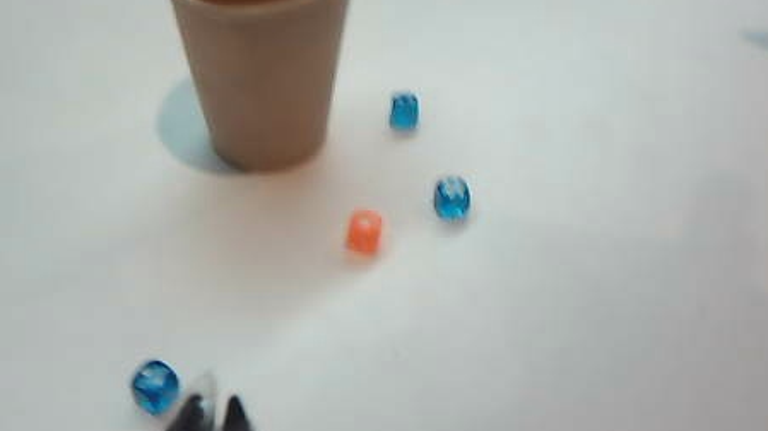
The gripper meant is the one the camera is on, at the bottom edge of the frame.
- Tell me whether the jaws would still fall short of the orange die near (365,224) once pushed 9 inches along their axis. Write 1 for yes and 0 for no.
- 0
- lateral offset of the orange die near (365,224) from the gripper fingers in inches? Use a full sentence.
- Lining my fingers up with the orange die near (365,224) takes a sideways move of 1.5 inches to the right.
